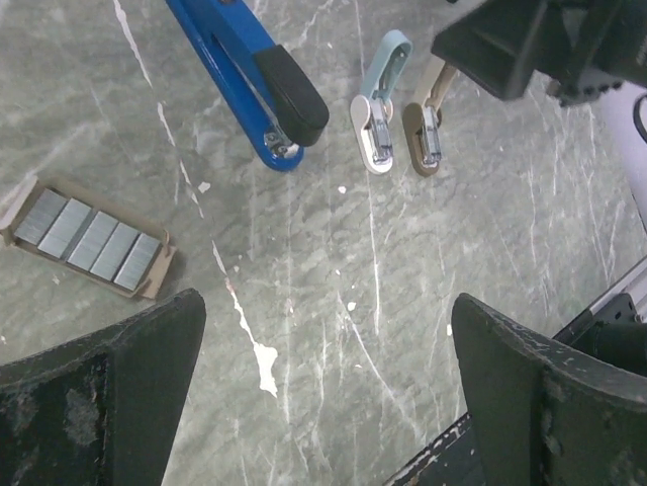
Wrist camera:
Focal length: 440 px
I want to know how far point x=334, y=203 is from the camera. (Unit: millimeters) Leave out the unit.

355

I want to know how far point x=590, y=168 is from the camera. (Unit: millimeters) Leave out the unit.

565

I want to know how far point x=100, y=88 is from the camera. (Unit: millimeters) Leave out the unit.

285

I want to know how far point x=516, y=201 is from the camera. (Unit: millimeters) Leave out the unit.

472

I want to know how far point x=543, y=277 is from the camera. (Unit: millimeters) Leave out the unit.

472

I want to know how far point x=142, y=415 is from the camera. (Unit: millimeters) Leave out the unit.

105

